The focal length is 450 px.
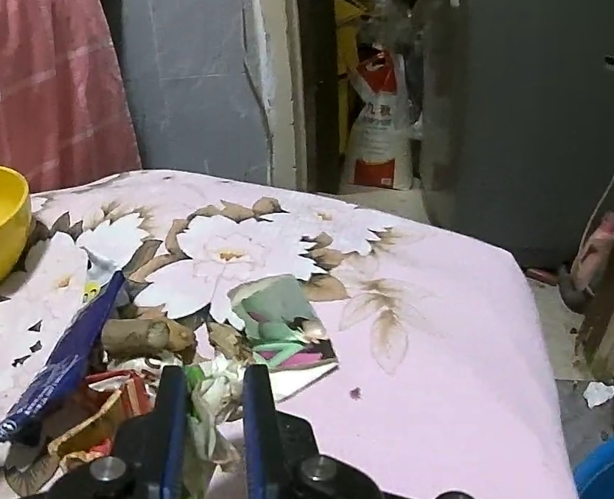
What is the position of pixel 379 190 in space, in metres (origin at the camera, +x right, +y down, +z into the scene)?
(0.265, -0.209, 1.607)

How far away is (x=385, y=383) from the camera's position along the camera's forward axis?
0.199m

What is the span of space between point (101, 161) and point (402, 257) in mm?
447

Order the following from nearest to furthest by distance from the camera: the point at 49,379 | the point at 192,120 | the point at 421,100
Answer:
the point at 49,379, the point at 192,120, the point at 421,100

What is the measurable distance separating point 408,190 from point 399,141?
6.90 inches

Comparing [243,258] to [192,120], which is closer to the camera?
[243,258]

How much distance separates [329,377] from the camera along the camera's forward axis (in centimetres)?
20.5

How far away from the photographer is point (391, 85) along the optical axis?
1465 mm

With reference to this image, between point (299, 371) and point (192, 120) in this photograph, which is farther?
point (192, 120)

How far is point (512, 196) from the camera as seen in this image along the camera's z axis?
3.432 feet

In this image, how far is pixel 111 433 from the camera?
17.1cm

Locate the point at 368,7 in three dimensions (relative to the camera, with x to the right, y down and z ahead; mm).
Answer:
(248, -832, 1408)

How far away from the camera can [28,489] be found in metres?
0.149

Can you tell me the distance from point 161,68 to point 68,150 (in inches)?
8.97

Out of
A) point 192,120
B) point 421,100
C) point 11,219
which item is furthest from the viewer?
point 421,100

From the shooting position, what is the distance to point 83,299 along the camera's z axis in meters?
0.265

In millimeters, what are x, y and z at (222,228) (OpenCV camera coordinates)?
(-55, -14, 297)

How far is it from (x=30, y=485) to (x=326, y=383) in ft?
0.470

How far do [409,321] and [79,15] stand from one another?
1.698 feet

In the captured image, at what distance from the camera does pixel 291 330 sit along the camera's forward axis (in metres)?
0.227

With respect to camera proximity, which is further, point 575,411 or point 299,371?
point 575,411

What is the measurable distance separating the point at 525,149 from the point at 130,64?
0.870 meters

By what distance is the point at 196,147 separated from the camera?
2.302ft
